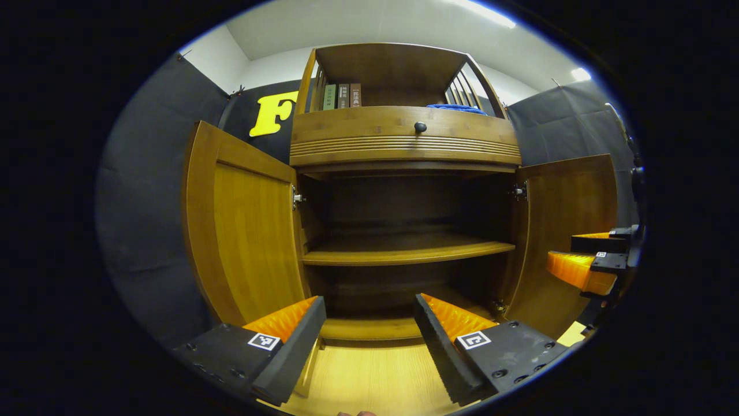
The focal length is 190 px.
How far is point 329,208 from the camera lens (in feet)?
2.391

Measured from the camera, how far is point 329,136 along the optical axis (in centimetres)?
36.8

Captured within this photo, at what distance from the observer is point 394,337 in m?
0.415

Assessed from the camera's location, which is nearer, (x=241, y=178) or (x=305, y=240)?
(x=241, y=178)

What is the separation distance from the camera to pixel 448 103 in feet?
2.327

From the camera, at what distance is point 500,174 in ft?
1.399

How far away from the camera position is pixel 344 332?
45.0cm

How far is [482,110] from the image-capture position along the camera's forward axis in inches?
18.09

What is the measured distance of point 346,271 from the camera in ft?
2.471

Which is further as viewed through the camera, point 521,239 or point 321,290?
point 321,290

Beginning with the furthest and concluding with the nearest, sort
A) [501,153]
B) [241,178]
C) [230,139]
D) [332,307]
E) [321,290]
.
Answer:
1. [332,307]
2. [321,290]
3. [501,153]
4. [241,178]
5. [230,139]

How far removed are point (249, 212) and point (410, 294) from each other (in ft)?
2.283

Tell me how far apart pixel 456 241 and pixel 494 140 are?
1.101ft

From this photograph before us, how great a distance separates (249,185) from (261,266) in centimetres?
12.5

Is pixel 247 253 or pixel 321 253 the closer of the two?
pixel 247 253

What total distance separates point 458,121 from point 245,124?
1.027 metres

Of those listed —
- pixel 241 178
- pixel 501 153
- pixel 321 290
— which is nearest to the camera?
pixel 241 178

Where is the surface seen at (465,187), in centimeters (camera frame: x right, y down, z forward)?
(39.7, -11.1, 68.2)

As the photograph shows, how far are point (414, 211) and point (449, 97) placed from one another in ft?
2.263

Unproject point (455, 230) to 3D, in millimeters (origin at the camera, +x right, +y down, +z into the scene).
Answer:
(338, 85, 666)

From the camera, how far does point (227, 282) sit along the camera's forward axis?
0.129 meters

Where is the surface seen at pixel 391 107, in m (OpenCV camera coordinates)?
(0.053, -0.273, 0.366)

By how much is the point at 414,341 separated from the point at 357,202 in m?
0.635
